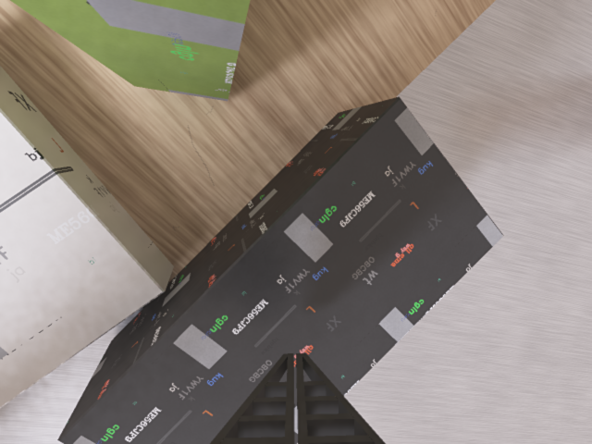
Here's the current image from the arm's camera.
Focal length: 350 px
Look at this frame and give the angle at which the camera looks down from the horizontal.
73 degrees
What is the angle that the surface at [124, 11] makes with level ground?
90 degrees
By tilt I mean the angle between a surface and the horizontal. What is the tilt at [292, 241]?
0 degrees
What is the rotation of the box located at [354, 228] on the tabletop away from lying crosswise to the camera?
44 degrees
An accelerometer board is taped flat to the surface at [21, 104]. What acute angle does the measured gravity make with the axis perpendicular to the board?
90 degrees
